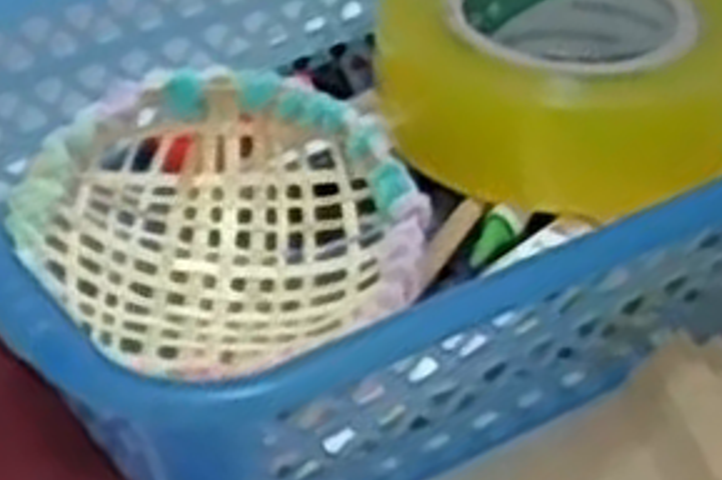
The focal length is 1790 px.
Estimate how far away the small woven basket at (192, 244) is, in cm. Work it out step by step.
Opposite edges: (4, 224), (430, 224)
Real size ≈ 13.1 cm
Size in pixels = 430 − 4 = 426 px
Distance = focal length × real size / size in pixels = 1790 × 13.1 / 426 = 55.0 cm
